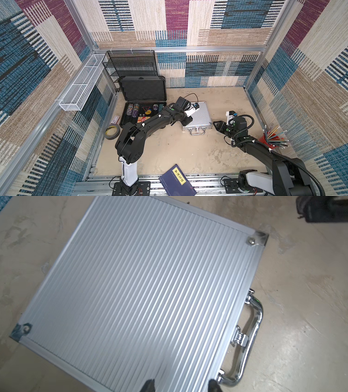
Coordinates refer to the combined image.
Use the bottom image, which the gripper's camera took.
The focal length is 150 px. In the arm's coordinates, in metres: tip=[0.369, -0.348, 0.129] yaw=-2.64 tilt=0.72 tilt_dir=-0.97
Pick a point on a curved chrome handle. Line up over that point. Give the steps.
Curved chrome handle: at (255, 331)
Spot straight below the gripper: (186, 371)
Error right in the picture ≈ 0.088 m
Error up in the picture ≈ 0.035 m
Picture right, in the arm's axes = (cos(yaw), sin(yaw)) = (cos(-2.64), sin(-2.64)) = (-0.877, -0.481)
Picture up, in the arm's axes = (-sin(yaw), cos(yaw)) = (0.481, -0.877)
Move = error right · picture right + error up · picture up = 0.088 · (-0.877, -0.481) + 0.035 · (0.481, -0.877) = (-0.060, -0.073) m
Target = tip + move = (0.369, -0.348) + (-0.060, -0.073) = (0.309, -0.421) m
Distance to move = √((-0.060)² + (-0.073)²) = 0.094 m
Lined up before the move (within 0.02 m)? 0.094 ≥ 0.02, so no
